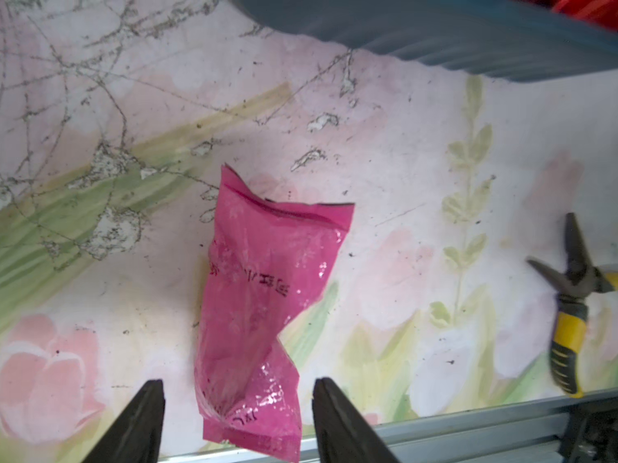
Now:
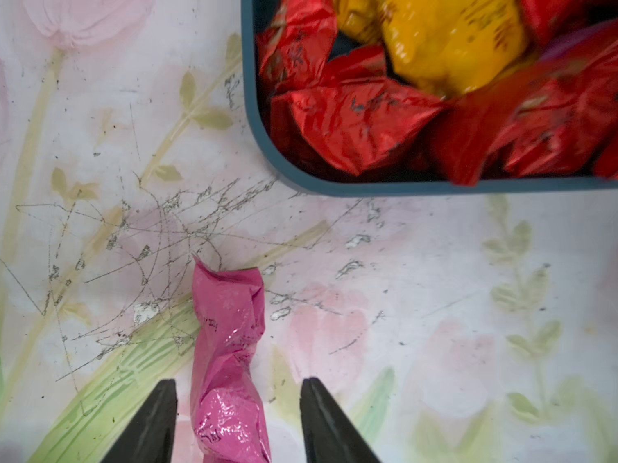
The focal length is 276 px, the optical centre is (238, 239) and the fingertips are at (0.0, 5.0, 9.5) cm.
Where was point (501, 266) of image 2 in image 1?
[458, 174]
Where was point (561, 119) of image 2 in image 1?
out of view
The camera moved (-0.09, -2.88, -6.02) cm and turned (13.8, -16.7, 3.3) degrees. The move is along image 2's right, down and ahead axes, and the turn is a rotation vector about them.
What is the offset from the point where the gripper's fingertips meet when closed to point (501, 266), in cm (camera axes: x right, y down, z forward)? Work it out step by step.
In image 1: (458, 174)
Lens distortion: small
With the camera's turn undone = (458, 174) rotated by (-13.8, 16.7, -3.3) degrees = (616, 212)
Parallax in x = 616 - 501 = 115 px
Pixels from centre = 616 - 238 = 378 px
Depth = (focal length * move right - pixels from centre * move ahead) / parallax = (276 * (-0.09) - 378 * (-6.02)) / 115 = (-24.84 - (-2275.56)) / 115 = 2250.72 / 115 = 19.6 cm
Right of the camera = (x - centre x) * depth / focal length = (501 - 238) * 19.6 / 276 = 18.7 cm
Down from the camera = (y - centre y) * depth / focal length = (266 - 239) * 19.6 / 276 = 1.9 cm
Offset = (right, down, depth) - fingertips = (18.7, 1.9, 19.6) - (0.0, 5.0, 9.5) = (18.7, -3.1, 10.1) cm
Between the fingers? no
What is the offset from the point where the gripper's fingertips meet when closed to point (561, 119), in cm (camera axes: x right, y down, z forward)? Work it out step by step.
In image 1: out of view, so can't triangulate
Estimated depth ~ 12.8 cm
Right of the camera ~ 15.1 cm
Down from the camera ~ -5.2 cm
Offset = (right, down, depth) - fingertips = (15.1, -5.2, 12.8) - (0.0, 5.0, 9.5) = (15.1, -10.2, 3.3) cm
Between the fingers? no
